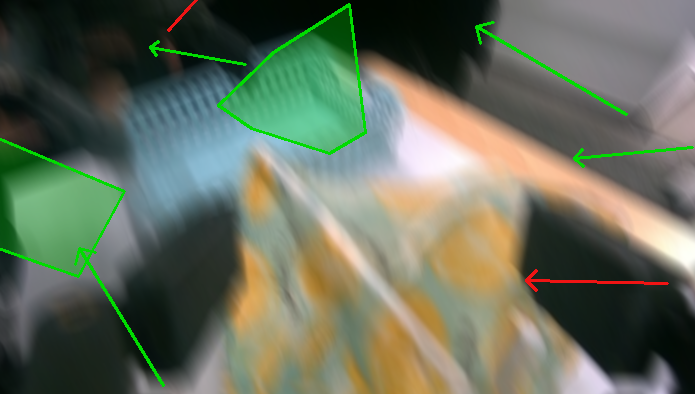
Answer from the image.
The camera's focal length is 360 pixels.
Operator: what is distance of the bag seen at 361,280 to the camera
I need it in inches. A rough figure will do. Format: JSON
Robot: {"result_in": 6}
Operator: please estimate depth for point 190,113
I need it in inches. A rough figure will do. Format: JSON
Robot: {"result_in": 18}
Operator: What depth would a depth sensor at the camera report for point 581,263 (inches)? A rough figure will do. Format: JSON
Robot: {"result_in": 3}
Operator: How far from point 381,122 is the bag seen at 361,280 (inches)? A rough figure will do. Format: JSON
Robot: {"result_in": 10}
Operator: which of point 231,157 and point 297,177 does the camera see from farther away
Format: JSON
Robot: {"result": "point 231,157"}
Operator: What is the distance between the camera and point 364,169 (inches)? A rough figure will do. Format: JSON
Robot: {"result_in": 17}
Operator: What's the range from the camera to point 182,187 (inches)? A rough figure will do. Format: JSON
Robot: {"result_in": 17}
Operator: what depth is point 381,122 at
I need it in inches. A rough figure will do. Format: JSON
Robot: {"result_in": 15}
